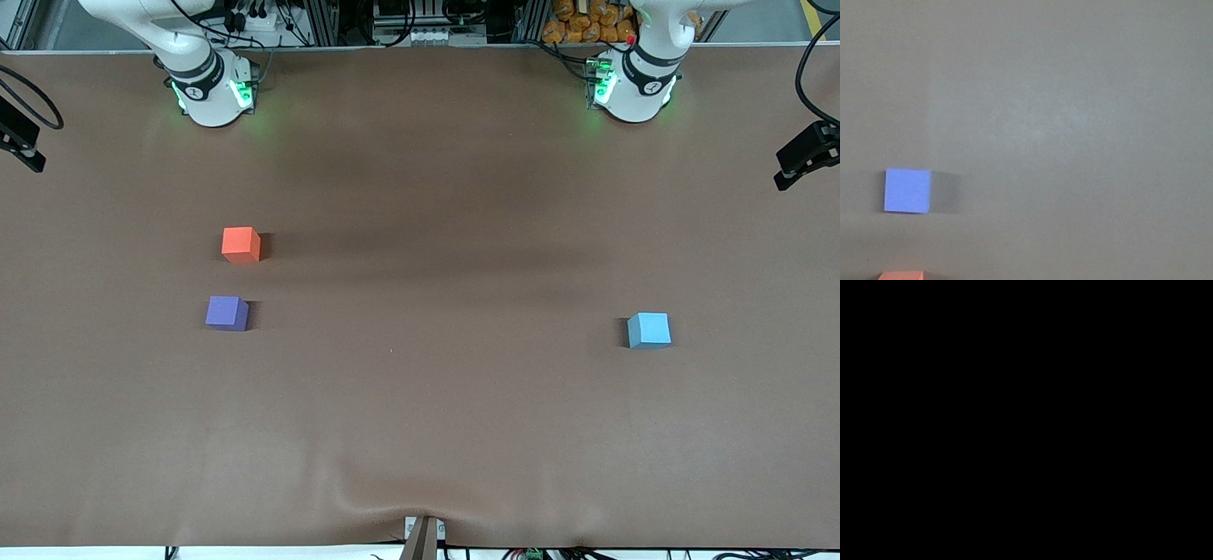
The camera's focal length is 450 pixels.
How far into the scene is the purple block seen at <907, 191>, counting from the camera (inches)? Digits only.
23.9
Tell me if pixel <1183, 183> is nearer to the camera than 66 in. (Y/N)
Y
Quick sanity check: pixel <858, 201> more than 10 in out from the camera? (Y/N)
Y
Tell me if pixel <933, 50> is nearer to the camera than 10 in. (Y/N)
N
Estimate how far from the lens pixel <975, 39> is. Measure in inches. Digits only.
27.2
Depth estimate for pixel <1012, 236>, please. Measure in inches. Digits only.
27.1
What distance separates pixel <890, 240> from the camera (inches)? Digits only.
26.0
